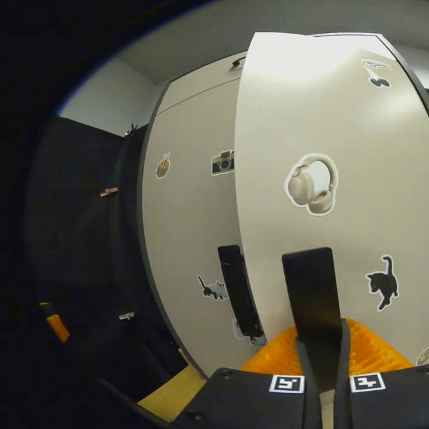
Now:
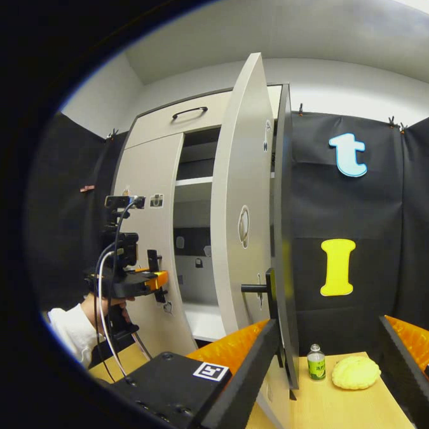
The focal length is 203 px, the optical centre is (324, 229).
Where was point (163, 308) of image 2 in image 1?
[253, 340]
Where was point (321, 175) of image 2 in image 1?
hidden
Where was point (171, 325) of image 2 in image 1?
hidden
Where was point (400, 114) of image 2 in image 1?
out of view
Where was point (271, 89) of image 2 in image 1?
[372, 32]
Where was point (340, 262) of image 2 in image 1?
out of view
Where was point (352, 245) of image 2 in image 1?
out of view
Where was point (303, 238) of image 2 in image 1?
hidden
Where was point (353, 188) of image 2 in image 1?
out of view
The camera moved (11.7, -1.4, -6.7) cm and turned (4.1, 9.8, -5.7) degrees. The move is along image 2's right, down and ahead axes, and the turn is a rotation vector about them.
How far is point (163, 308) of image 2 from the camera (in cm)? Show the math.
In image 1: (253, 340)
Lens distortion: too large to triangulate
Depth ~ 17.7 cm
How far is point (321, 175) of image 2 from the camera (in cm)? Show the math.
In image 1: hidden, so can't triangulate
Depth ~ 45.8 cm
